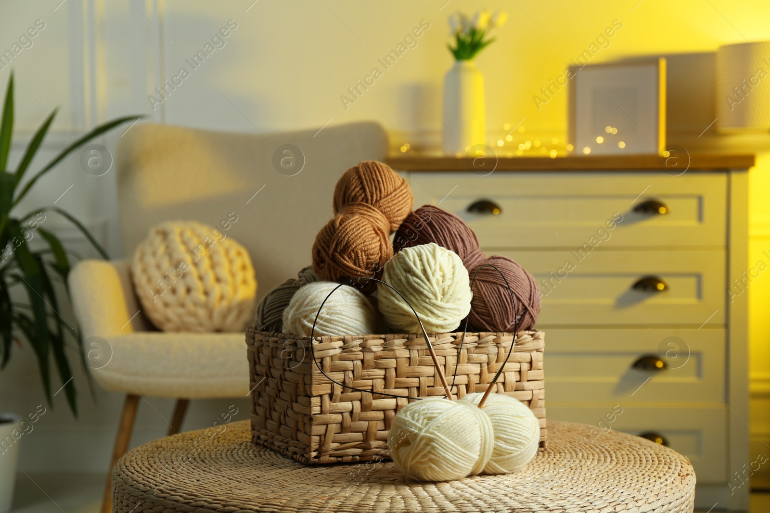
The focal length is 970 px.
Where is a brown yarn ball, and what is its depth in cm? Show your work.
Pixel: (353, 247)
Edge pixels: (335, 281), (374, 207)
Span in pixels = √((374 - 335)² + (281 - 207)²) = 84 px
Physical span ≈ 9.1 cm
Distance = focal length × physical span / span in pixels = 970 × 9.1 / 84 = 105.1 cm
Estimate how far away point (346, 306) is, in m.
1.013
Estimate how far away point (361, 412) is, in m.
0.996
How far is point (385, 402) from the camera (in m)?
1.001
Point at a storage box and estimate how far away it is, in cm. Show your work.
Pixel: (377, 370)
Edge pixels: (252, 403), (541, 361)
Span in pixels = √((541 - 252)² + (403 - 361)²) = 292 px
Physical span ≈ 30.2 cm
Distance = focal length × physical span / span in pixels = 970 × 30.2 / 292 = 100.3 cm
